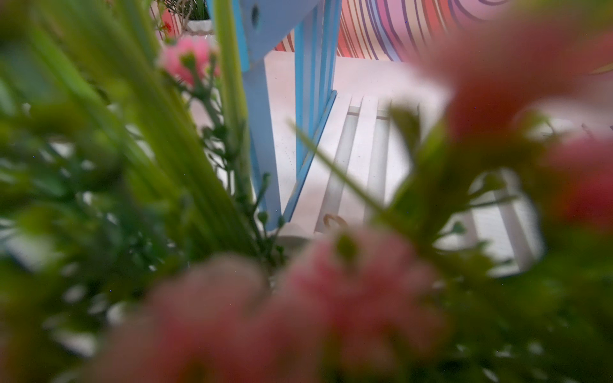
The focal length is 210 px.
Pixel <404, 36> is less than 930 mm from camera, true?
yes
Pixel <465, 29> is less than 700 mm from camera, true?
yes
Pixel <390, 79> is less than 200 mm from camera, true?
no
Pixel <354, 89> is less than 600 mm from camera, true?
yes
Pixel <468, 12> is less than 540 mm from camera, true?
yes
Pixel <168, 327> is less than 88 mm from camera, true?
yes
